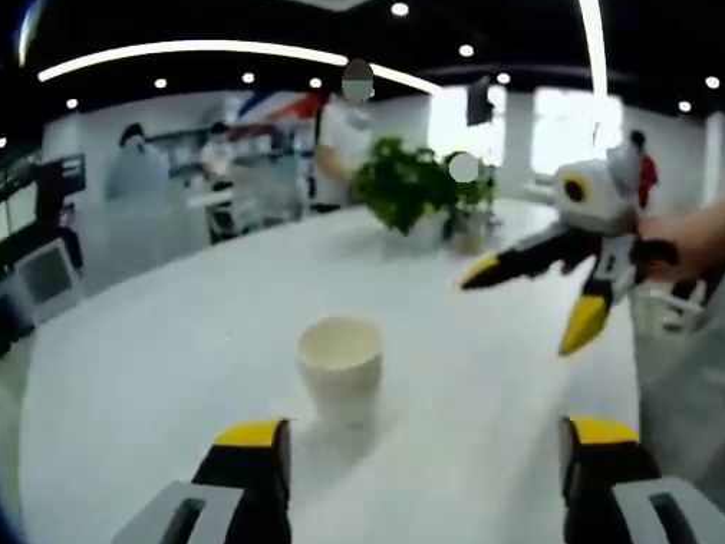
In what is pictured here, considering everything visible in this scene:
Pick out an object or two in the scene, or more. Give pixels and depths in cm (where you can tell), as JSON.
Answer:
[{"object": "broad white round table", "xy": [142, 369]}, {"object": "leafy green potted plant", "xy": [408, 185], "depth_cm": 71.1}]

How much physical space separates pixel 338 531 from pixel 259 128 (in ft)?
18.144

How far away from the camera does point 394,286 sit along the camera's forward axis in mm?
612

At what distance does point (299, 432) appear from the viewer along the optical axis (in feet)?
0.938

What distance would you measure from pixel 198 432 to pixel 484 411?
328mm

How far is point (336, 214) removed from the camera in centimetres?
135.8

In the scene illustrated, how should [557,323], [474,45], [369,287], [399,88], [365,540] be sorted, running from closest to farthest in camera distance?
[365,540] < [557,323] < [369,287] < [474,45] < [399,88]

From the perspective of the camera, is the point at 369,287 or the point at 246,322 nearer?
the point at 246,322

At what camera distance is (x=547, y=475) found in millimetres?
196

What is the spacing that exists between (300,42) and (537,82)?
3.748 m

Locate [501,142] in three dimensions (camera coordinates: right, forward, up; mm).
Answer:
(2237, 4423, 2224)

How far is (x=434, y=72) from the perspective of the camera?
13.840 feet

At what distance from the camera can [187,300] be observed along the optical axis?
0.602m

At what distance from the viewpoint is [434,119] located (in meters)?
4.897

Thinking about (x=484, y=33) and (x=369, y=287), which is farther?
(x=484, y=33)

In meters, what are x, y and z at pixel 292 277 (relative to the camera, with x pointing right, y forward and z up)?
(-0.162, 0.689, -0.012)

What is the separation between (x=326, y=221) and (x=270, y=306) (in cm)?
72.9

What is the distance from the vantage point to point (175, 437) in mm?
267
